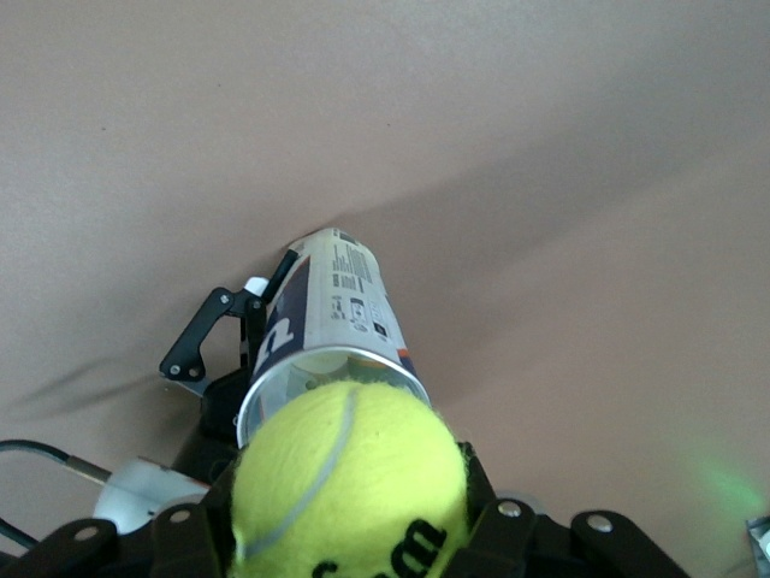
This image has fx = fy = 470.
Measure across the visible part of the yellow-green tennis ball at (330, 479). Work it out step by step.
Actual span ≈ 6.1 cm
Opposite edges: (235, 479), (466, 479)
Apparent span = 466 - 235 = 231 px
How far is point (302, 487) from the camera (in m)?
0.110
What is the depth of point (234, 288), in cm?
36.8
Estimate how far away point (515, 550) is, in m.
0.091
